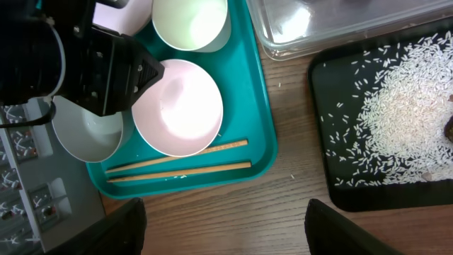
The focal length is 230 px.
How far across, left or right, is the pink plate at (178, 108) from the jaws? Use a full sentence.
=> Centering the tool tip on the pink plate at (178, 108) calls for a sideways translation of 6.6 cm left.
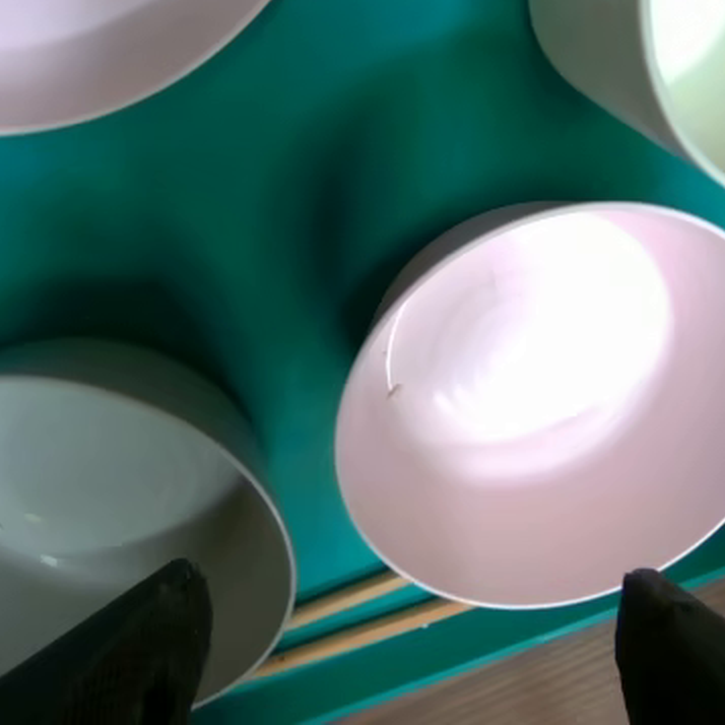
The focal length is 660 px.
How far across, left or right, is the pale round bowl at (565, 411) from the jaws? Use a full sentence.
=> Centering the tool tip on the pale round bowl at (565, 411) calls for a sideways translation of 4.9 cm right.
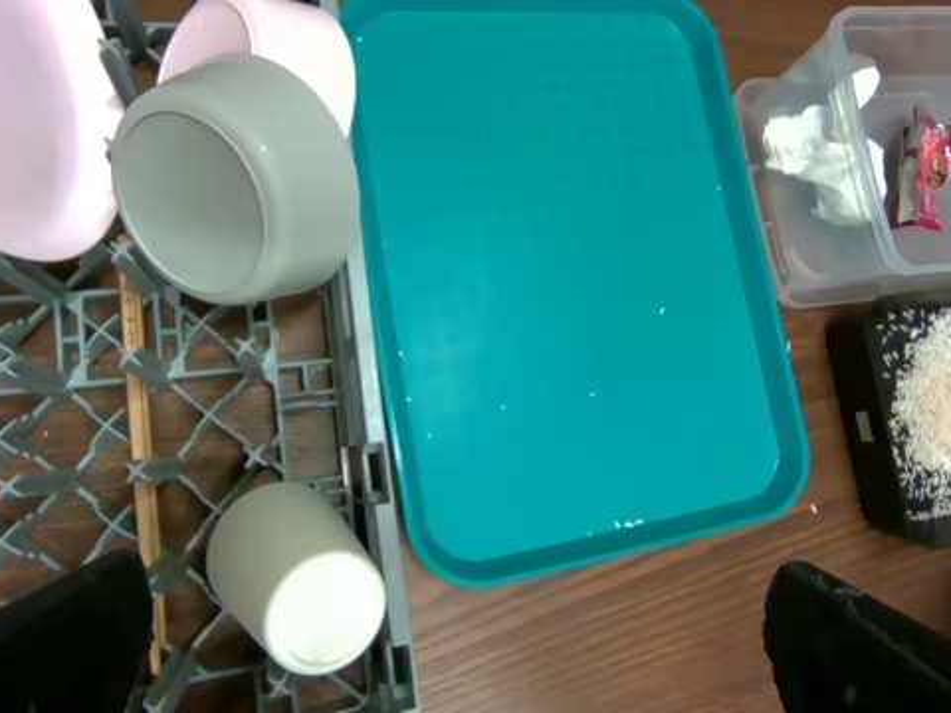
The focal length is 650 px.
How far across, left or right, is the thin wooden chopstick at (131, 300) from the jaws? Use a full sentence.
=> Centering the tool tip on the thin wooden chopstick at (131, 300) calls for a sideways translation of 18.4 cm left.
